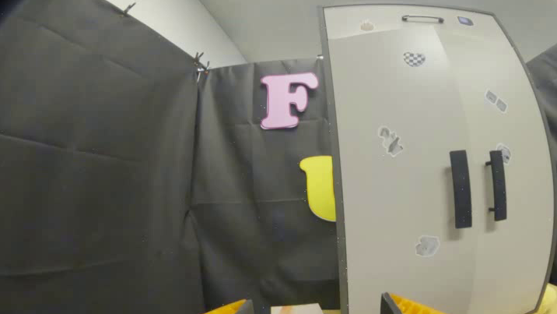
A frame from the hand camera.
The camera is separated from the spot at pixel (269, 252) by 42.0 in.
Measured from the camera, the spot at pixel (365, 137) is 19.3 in away.
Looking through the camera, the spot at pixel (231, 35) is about 113.2 in away.
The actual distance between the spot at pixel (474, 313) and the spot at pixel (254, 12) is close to 126.6 in.
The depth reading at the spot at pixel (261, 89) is 52.8 in.
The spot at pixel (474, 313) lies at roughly 12.5 in from the camera.
